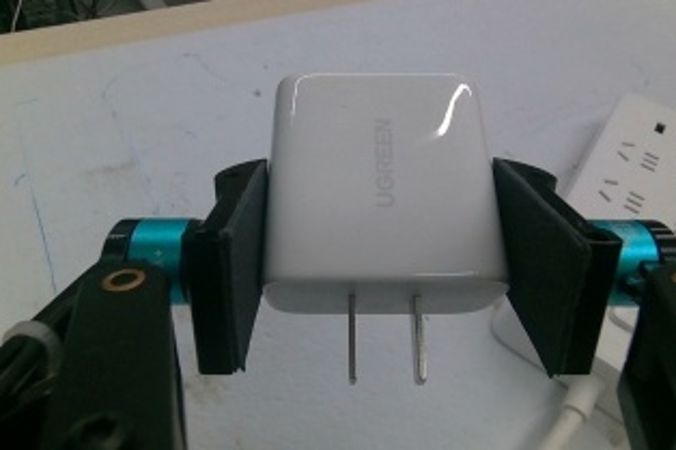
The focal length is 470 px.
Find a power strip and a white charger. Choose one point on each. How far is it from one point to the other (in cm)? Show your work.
Power strip: at (668, 171), depth ≈ 26.8 cm
White charger: at (384, 242), depth ≈ 9.1 cm
Gap in the image plane ≈ 18.3 cm
Depth gap = 26.8 − 9.1 = 17.7 cm
Straight-line distance = √(gap in the image plane² + depth gap²) = √(18.3² + 17.7²) = 25.5 cm
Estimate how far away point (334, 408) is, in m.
0.190
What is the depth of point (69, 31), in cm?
35.3
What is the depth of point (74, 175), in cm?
25.6
